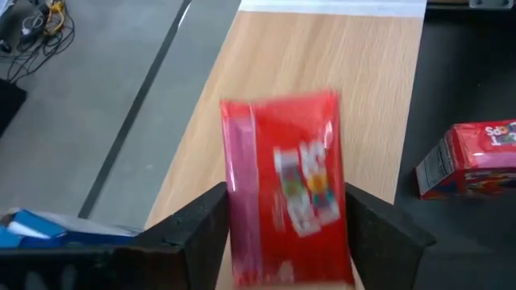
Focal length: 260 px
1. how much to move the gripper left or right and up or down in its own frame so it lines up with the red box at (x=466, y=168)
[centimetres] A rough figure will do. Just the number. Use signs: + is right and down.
(16, 4)
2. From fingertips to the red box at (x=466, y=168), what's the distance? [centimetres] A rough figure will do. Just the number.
19
